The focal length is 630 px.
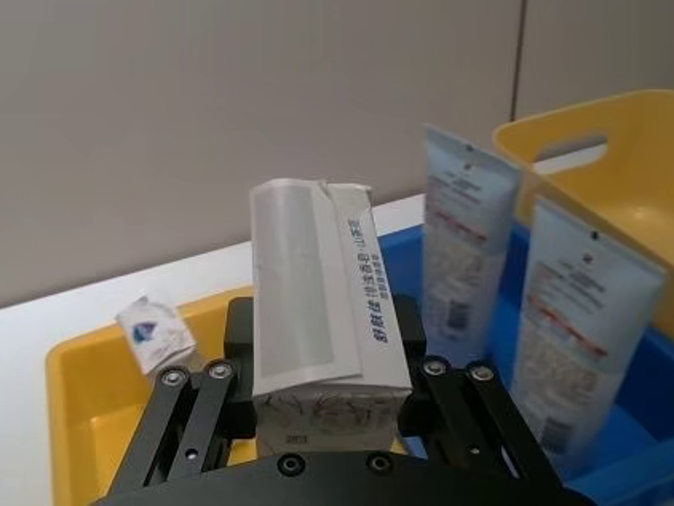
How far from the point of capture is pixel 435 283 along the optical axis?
0.44 metres

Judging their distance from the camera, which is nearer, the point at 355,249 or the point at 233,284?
the point at 355,249

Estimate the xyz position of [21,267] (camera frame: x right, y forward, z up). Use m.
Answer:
(-0.285, 0.549, -0.013)

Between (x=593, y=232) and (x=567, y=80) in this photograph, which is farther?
(x=567, y=80)

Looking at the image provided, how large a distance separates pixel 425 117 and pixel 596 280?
0.38m

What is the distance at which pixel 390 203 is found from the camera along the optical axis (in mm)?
684

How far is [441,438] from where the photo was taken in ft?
0.45

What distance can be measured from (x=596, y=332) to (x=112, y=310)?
1.373 feet

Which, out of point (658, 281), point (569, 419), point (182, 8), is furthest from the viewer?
point (182, 8)

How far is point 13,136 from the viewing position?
472mm

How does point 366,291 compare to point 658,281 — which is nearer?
point 366,291

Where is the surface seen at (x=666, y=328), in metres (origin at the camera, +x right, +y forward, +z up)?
(0.203, 0.399, -0.046)

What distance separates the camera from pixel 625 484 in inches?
12.30

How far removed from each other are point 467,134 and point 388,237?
0.766 feet

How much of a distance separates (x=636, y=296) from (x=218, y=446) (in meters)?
0.22

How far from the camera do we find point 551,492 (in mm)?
110

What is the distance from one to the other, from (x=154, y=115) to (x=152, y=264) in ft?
0.53

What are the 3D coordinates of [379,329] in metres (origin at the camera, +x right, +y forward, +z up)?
(0.009, 0.143, -0.017)

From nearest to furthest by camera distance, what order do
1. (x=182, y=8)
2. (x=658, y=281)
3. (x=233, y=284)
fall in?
(x=658, y=281) < (x=182, y=8) < (x=233, y=284)

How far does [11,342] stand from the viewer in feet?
1.74

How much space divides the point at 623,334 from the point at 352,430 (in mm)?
196

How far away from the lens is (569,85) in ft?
2.26

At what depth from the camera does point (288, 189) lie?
15.9cm
